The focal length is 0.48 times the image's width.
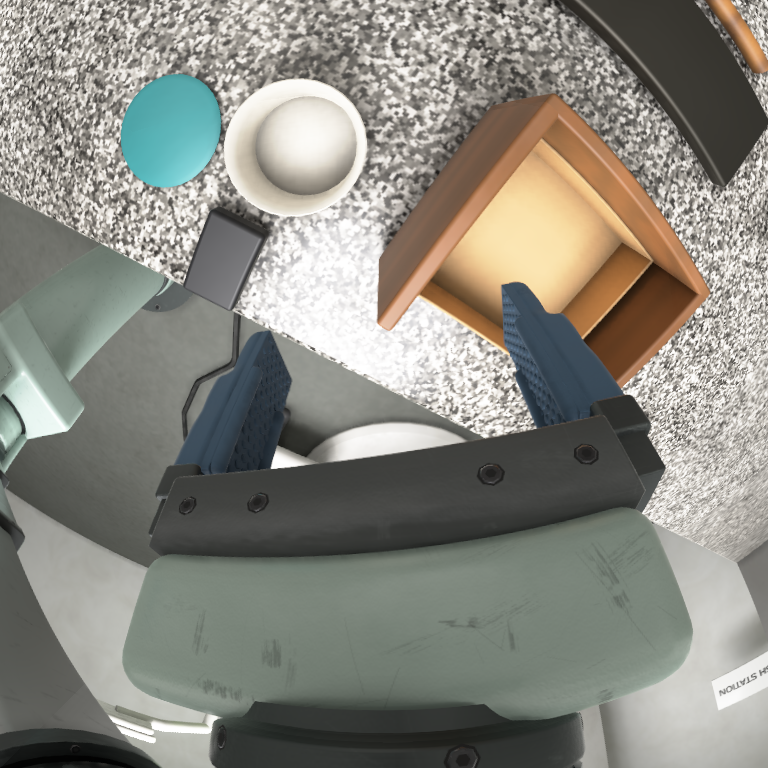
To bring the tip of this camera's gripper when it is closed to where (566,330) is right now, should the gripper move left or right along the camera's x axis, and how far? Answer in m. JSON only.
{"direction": "right", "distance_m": 0.054}

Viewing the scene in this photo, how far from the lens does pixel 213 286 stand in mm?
325

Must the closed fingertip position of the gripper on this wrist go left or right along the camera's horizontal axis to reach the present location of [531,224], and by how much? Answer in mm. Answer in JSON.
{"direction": "right", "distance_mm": 128}

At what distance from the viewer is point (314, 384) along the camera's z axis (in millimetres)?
1590

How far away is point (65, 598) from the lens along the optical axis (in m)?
2.287

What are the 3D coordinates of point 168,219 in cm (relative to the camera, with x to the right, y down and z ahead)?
(-21.3, -16.2, 30.0)

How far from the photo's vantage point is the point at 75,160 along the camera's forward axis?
24.4 centimetres

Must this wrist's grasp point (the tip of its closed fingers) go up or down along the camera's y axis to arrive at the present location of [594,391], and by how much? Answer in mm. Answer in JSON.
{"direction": "down", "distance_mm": 22}

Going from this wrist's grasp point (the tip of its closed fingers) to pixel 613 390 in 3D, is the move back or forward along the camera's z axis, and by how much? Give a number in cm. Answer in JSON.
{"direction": "back", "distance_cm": 7.2}

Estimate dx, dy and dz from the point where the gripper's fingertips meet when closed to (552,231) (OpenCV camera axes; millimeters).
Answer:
(150, -117, 141)

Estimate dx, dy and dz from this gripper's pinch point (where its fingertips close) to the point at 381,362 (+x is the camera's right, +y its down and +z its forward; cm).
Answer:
(-0.5, -0.3, 25.6)

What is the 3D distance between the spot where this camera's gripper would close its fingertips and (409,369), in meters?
0.263

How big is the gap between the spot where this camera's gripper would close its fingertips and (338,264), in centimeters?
21.3

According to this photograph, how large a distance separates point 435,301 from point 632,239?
183 mm

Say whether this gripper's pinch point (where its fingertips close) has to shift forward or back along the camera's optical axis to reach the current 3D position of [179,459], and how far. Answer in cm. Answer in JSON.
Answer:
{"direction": "back", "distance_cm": 5.7}

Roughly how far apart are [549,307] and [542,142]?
17.2 cm

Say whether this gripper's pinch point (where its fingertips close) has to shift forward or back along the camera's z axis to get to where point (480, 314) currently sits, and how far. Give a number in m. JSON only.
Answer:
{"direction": "forward", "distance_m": 0.195}

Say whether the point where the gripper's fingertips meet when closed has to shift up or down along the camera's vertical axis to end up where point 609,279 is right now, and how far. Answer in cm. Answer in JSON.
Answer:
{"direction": "up", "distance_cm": 7.7}

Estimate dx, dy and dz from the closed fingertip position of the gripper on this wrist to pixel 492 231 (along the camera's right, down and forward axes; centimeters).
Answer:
(9.3, -11.3, 14.5)

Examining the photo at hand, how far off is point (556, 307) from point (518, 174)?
139 mm
